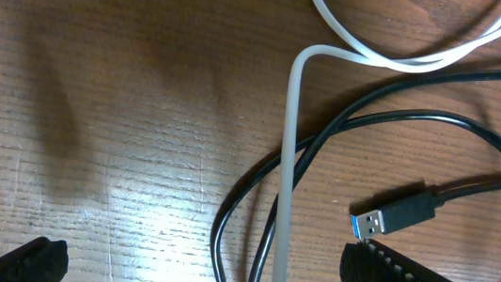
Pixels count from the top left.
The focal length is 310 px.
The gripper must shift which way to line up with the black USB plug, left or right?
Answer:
Easy: right.
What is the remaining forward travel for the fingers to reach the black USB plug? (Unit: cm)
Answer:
I'd say 4.4 centimeters.
